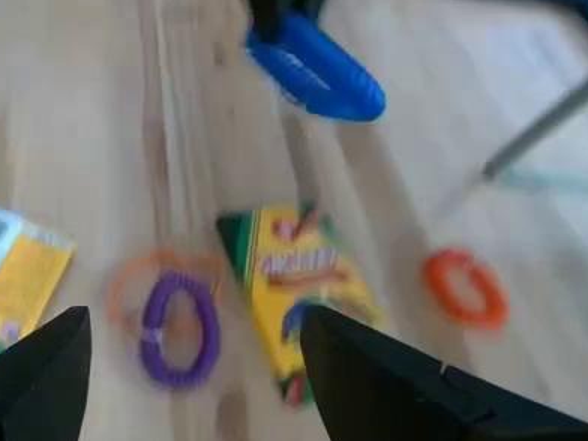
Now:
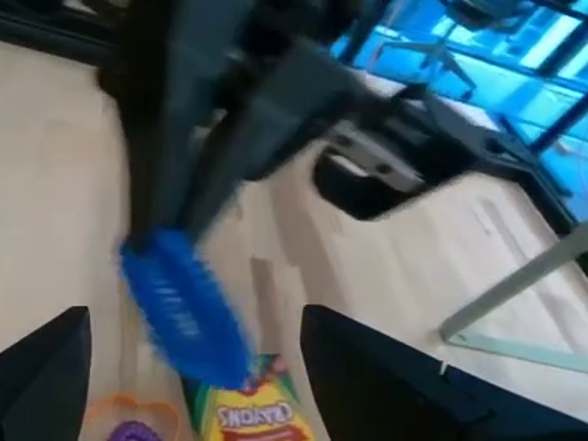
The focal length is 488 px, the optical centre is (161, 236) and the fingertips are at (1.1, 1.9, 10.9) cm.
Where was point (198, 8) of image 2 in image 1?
out of view
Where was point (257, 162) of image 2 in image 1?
out of view
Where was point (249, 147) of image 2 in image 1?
out of view
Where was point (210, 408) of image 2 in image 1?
[252, 257]
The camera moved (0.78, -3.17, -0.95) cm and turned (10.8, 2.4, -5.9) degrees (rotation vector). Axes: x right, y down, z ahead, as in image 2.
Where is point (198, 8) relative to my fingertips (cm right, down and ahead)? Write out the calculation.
Same point in image 1: out of view, so can't triangulate
Estimated depth ≈ 13.2 cm
Right of the camera = (x - centre x) · depth / focal length = (198 - 161) · 13.2 / 488 = 1.0 cm
Down from the camera = (y - centre y) · depth / focal length = (8 - 236) · 13.2 / 488 = -6.2 cm
From the fingertips = (right, down, depth) - fingertips = (1.0, -6.2, 13.2) - (1.1, 1.9, 10.9) = (-0.1, -8.1, 2.3) cm
Between the fingers? no
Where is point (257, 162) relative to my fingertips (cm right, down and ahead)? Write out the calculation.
Same point in image 1: out of view, so can't triangulate
Estimated depth ≈ 13.8 cm
Right of the camera = (x - centre x) · depth / focal length = (257 - 161) · 13.8 / 488 = 2.7 cm
Down from the camera = (y - centre y) · depth / focal length = (162 - 236) · 13.8 / 488 = -2.1 cm
From the fingertips = (right, down, depth) - fingertips = (2.7, -2.1, 13.8) - (1.1, 1.9, 10.9) = (1.6, -4.0, 2.9) cm
Between the fingers? no
